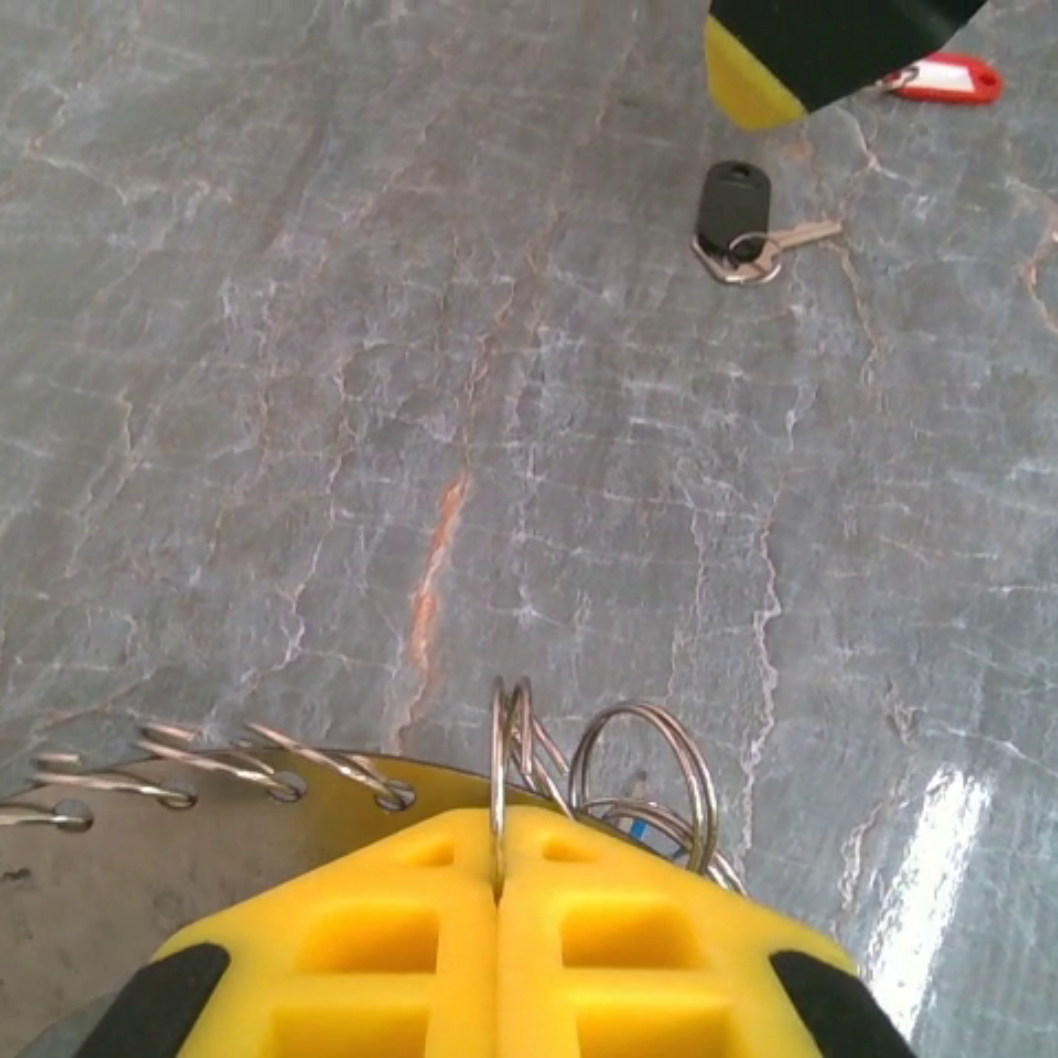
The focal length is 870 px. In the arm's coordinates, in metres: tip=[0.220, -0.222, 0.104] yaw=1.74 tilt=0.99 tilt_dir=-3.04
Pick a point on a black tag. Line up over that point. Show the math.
Black tag: pixel (732, 208)
Going straight down, the gripper lands at: (462, 942)
Gap right in the image ≈ 0.087 m
Gap up in the image ≈ 0.216 m
Image right, in the arm's axes = (cos(yaw), sin(yaw)) = (cos(1.74), sin(1.74)) = (-0.168, 0.986)
Image up, in the arm's axes = (-sin(yaw), cos(yaw)) = (-0.986, -0.168)
Move = gap right * image right + gap up * image up = 0.087 * (-0.168, 0.986) + 0.216 * (-0.986, -0.168) = (-0.228, 0.049) m
Target = tip + move = (0.220, -0.222) + (-0.228, 0.049) = (-0.008, -0.173) m
Length of the move = sqrt((-0.228)^2 + 0.049^2) = 0.233 m
Lined up before the move (within 0.02 m)? 0.233 >= 0.02, so no
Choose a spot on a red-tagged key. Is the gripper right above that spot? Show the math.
Red-tagged key: pixel (940, 78)
Going straight down, the gripper lands at: (462, 942)
Gap right in the image ≈ 0.180 m
Gap up in the image ≈ 0.297 m
Image right, in the arm's axes = (cos(yaw), sin(yaw)) = (cos(1.74), sin(1.74)) = (-0.168, 0.986)
Image up, in the arm's axes = (-sin(yaw), cos(yaw)) = (-0.986, -0.168)
Move = gap right * image right + gap up * image up = 0.180 * (-0.168, 0.986) + 0.297 * (-0.986, -0.168) = (-0.323, 0.128) m
Target = tip + move = (0.220, -0.222) + (-0.323, 0.128) = (-0.103, -0.094) m
Length of the move = sqrt((-0.323)^2 + 0.128^2) = 0.347 m
Lined up (within 0.02 m)? 0.347 >= 0.02, so no
